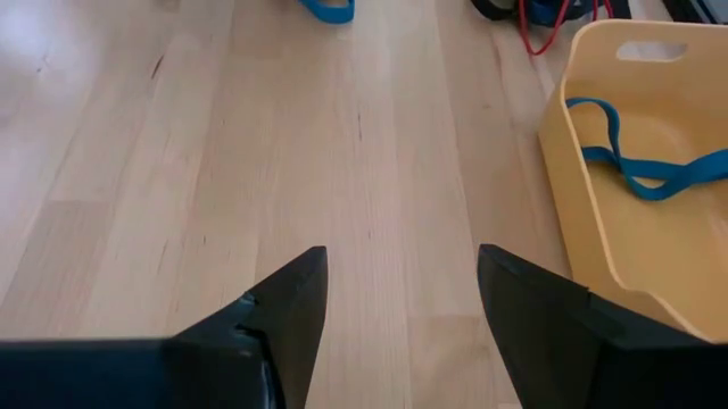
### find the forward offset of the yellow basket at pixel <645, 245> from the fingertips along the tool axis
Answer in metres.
0.129

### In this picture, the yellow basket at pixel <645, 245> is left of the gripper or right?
right

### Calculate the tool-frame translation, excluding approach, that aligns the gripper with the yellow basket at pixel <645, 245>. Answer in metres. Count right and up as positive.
[0.182, -0.060]

